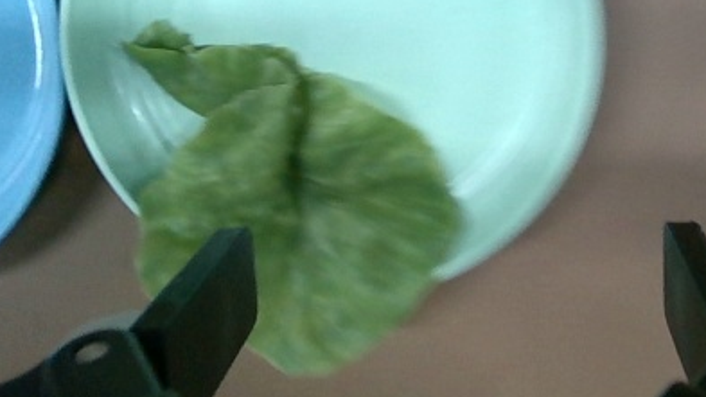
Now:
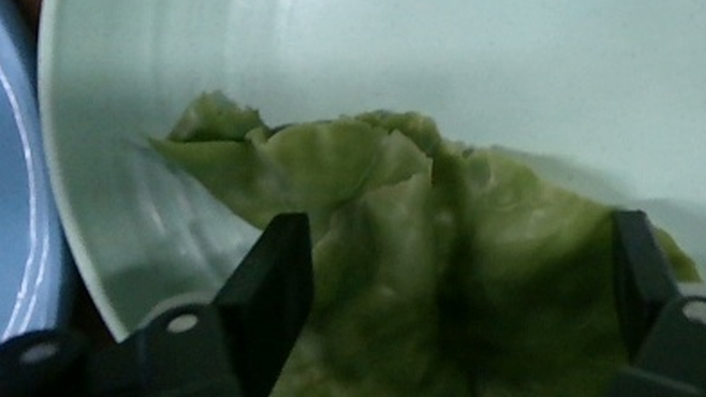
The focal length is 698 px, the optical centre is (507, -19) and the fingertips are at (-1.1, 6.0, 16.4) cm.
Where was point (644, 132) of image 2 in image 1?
[413, 75]
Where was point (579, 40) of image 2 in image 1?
[385, 17]
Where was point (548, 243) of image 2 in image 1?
[352, 128]
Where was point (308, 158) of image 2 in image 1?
[219, 65]
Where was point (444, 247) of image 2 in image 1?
[294, 125]
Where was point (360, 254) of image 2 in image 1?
[242, 120]
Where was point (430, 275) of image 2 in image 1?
[284, 139]
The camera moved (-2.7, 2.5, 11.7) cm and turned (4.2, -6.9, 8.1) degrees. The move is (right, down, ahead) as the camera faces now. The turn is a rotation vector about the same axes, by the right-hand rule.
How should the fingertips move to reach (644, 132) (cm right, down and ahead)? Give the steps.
Match in image 1: (413, 75)
Lens distortion: small
Corrected for the turn = (413, 75) rotated by (-4.2, 6.9, -8.1) degrees = (515, 133)
Disparity in x = 515 − 644 = -129 px
Pixels from centre = 515 − 507 = 8 px
Depth = (focal length × move right − pixels from centre × move ahead) / disparity = (698 × (-2.7) − 8 × 11.7) / (-129) = (-1884.6 − 93.6) / (-129) = -1978.2 / (-129) = 15.3 cm
Right of the camera = (x − centre x) × depth / focal length = (644 − 507) × 15.3 / 698 = 3.0 cm
Down from the camera = (y − centre y) × depth / focal length = (132 − (-19)) × 15.3 / 698 = 3.3 cm
Offset = (right, down, depth) − fingertips = (3.0, 3.3, 15.3) − (-1.1, 6.0, 16.4) = (4.1, -2.7, -1.1) cm
Between the fingers? no
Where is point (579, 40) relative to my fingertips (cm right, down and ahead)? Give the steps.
Match in image 1: (385, 17)
Lens distortion: small
Corrected for the turn = (385, 17) rotated by (-4.2, 6.9, -8.1) degrees = (479, 79)
Disparity in x = 479 − 579 = -100 px
Pixels from centre = 479 − 507 = -28 px
Depth = (focal length × move right − pixels from centre × move ahead) / disparity = (698 × (-2.7) − (-28) × 11.7) / (-100) = (-1884.6 − (-327.6)) / (-100) = -1557 / (-100) = 15.6 cm
Right of the camera = (x − centre x) × depth / focal length = (579 − 507) × 15.6 / 698 = 1.6 cm
Down from the camera = (y − centre y) × depth / focal length = (40 − (-19)) × 15.6 / 698 = 1.3 cm
Offset = (right, down, depth) − fingertips = (1.6, 1.3, 15.6) − (-1.1, 6.0, 16.4) = (2.7, -4.7, -0.8) cm
Between the fingers? no
